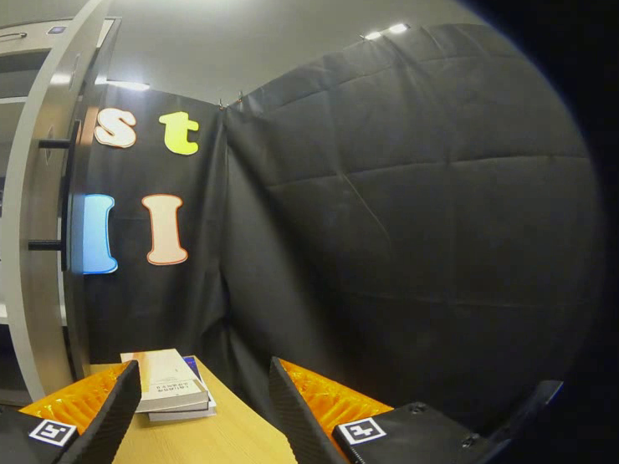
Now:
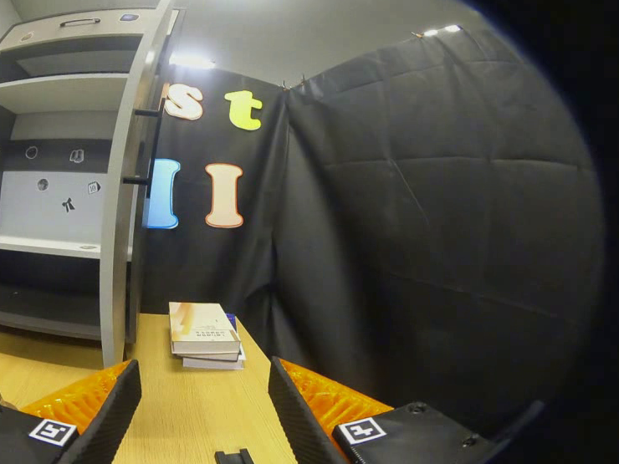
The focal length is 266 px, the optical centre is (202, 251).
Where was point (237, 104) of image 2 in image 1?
[173, 126]
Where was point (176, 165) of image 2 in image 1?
[109, 200]
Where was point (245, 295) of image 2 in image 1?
[200, 333]
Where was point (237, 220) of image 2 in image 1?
[182, 255]
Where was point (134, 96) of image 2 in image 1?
[34, 121]
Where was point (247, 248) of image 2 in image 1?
[194, 284]
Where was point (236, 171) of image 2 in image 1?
[175, 202]
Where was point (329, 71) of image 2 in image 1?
[269, 84]
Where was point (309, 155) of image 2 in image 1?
[251, 177]
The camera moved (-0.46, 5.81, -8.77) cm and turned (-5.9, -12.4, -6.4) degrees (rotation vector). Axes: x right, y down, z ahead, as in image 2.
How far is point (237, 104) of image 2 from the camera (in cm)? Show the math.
Match in image 1: (173, 126)
Lens distortion: too large to triangulate
Depth: about 118.3 cm
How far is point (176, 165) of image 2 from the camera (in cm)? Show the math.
Match in image 1: (109, 200)
Lens distortion: too large to triangulate
Depth: about 103.2 cm
